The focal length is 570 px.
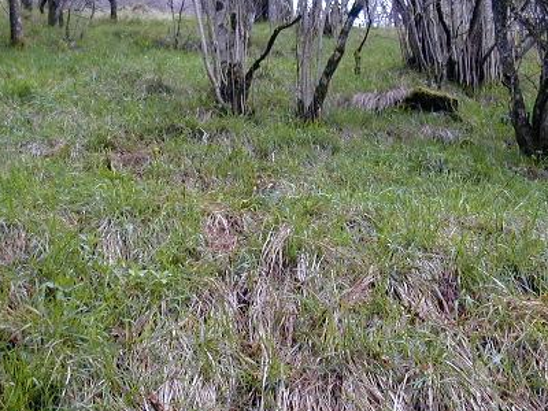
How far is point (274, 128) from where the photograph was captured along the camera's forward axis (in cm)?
518

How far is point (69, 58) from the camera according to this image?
7.70 meters

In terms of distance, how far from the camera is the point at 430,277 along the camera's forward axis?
116 inches

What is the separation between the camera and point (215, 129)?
5.01m

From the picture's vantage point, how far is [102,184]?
11.9 feet

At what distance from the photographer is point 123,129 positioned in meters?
4.84

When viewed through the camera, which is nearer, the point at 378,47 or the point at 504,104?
the point at 504,104

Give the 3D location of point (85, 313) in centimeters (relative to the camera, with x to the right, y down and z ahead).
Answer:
(-86, 49, 259)

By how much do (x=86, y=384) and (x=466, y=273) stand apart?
1906 millimetres

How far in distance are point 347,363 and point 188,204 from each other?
1467mm

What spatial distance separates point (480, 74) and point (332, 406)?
6329mm

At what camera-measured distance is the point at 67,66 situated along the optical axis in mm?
7153

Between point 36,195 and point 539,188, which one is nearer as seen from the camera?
point 36,195

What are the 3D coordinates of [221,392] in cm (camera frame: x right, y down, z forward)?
(-22, 79, 238)

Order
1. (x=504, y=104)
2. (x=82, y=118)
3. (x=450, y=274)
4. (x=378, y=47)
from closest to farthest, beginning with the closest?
(x=450, y=274)
(x=82, y=118)
(x=504, y=104)
(x=378, y=47)

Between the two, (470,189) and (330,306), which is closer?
(330,306)

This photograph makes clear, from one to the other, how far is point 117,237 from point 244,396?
122 centimetres

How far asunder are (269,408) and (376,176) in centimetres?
231

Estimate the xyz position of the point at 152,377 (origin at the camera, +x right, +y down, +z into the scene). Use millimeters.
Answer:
(-505, 716, 2359)

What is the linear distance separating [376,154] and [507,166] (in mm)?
1075

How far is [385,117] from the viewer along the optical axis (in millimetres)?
5870

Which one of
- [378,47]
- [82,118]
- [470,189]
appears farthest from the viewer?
[378,47]

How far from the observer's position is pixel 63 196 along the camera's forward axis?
3.40m
